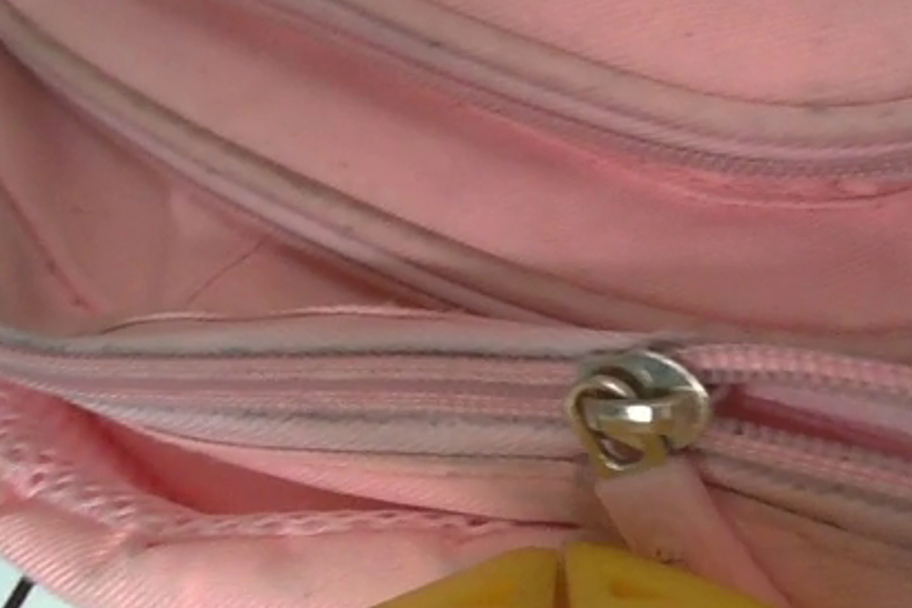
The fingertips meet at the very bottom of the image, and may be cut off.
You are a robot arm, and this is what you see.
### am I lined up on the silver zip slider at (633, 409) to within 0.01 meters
no

